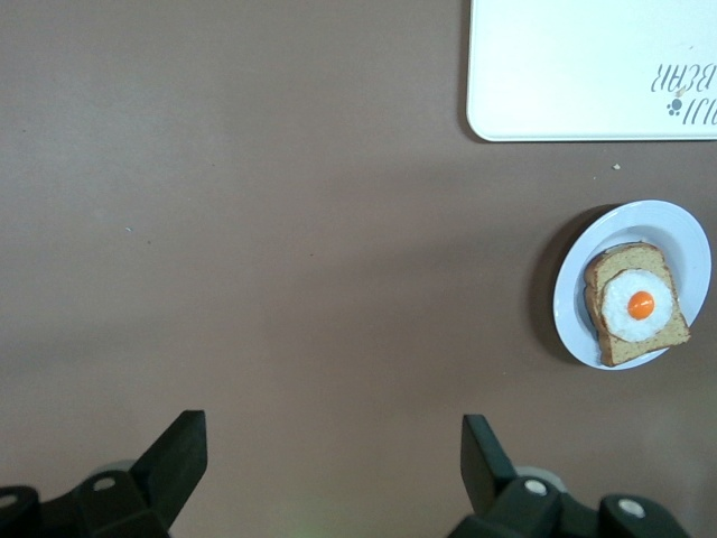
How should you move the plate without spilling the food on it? Grip the plate firmly by its rim, keep it level and move it slowly so the food doesn't slide off.
which is deeper the surface at (x=491, y=482) or the surface at (x=621, y=84) The surface at (x=621, y=84), by depth.
Let me know whether the surface at (x=236, y=494) is farther from the camera than 1100 millimetres. Nope
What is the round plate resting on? The round plate is resting on the brownish-grey tabletop.
What distance is the plate near (x=686, y=238) from the camera at in mm? 531 millimetres, roughly.
What distance is the surface at (x=592, y=454) from the camera at in mm? It's roughly 640 millimetres from the lens.
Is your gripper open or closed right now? Your gripper is open, with its two black fingers spread wide apart.
